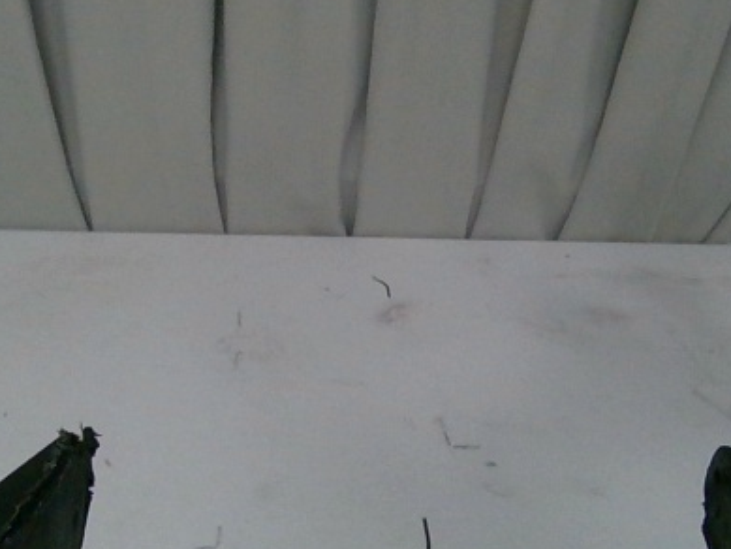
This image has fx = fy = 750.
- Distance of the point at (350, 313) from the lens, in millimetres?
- 595 millimetres.
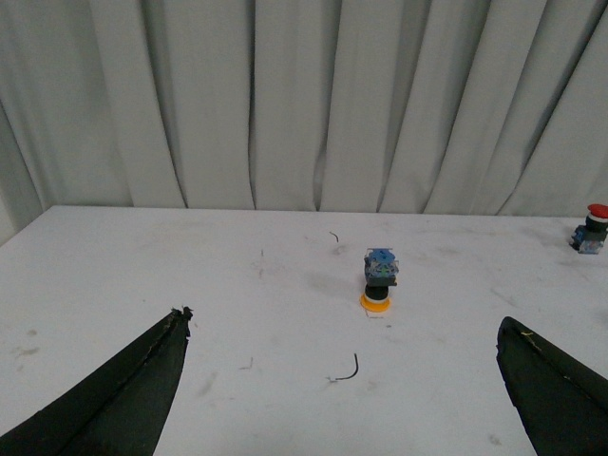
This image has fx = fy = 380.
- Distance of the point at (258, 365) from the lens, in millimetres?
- 402 millimetres.
